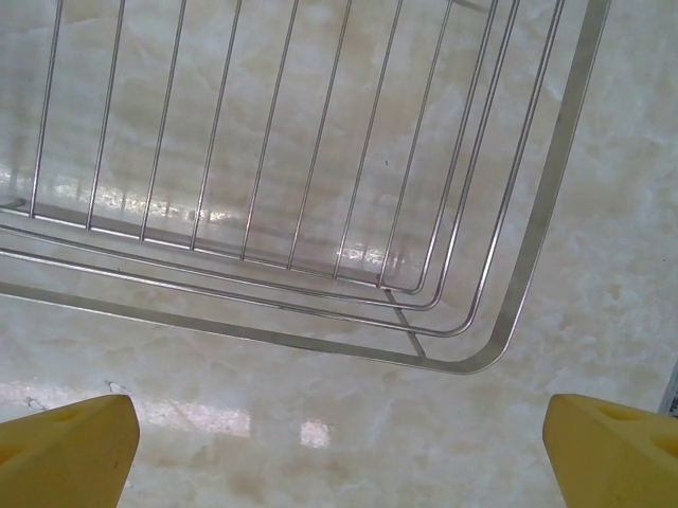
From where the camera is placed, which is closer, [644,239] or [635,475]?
[635,475]

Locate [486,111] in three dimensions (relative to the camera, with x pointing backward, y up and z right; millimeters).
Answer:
(-262, 93, 93)

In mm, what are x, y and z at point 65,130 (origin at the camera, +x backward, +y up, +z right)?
(-252, 78, -167)

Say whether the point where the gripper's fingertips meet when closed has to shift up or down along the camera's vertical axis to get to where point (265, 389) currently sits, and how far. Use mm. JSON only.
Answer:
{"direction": "down", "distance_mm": 59}

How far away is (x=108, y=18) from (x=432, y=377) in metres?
0.323

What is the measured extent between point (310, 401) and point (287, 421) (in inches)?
0.89

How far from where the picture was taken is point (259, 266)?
0.284 meters

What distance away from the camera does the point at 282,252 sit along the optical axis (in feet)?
0.936

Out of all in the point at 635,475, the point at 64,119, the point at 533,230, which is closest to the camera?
the point at 635,475

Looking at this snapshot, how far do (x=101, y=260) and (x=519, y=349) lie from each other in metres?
0.311

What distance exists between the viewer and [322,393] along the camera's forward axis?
0.306 metres

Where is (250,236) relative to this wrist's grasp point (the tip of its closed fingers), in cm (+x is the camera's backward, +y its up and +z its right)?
(-18.7, 5.0, -6.0)

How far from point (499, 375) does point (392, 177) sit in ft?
0.586

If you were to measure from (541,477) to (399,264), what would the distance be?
230 millimetres

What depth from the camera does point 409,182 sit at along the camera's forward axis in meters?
0.292

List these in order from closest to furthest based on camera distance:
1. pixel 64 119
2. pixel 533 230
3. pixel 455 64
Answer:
pixel 533 230, pixel 64 119, pixel 455 64

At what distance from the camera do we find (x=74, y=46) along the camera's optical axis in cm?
24.6

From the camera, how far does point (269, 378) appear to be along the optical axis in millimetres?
298

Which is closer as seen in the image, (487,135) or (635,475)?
(635,475)

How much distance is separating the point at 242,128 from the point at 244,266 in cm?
9.0

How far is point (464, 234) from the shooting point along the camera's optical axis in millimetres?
305

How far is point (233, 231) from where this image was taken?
278 millimetres

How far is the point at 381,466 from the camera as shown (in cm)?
32.4

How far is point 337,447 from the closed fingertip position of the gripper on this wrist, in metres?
0.247

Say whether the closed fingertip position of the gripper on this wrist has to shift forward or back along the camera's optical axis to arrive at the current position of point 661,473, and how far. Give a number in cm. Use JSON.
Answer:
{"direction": "back", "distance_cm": 3.0}

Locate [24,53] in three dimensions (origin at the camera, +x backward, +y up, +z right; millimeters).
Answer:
(-242, 120, -184)

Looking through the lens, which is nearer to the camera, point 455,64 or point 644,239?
point 455,64
